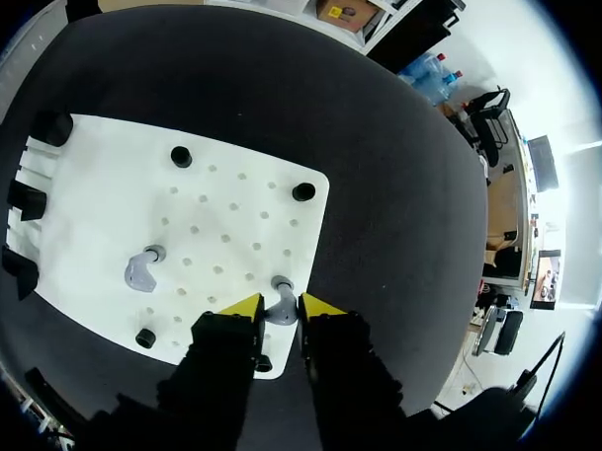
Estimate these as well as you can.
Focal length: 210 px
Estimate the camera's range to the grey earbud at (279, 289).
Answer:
0.111m
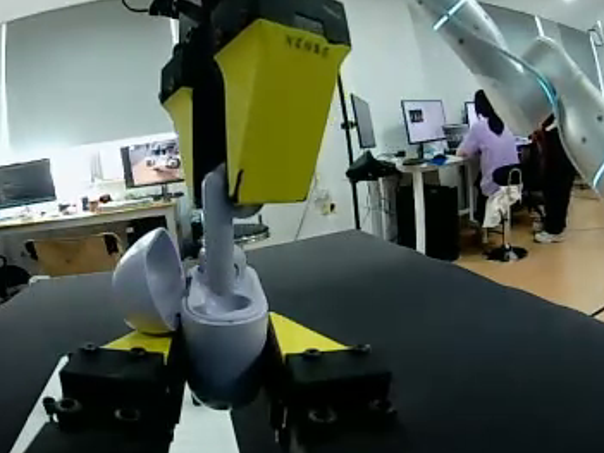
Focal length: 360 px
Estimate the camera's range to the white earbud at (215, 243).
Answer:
0.087m
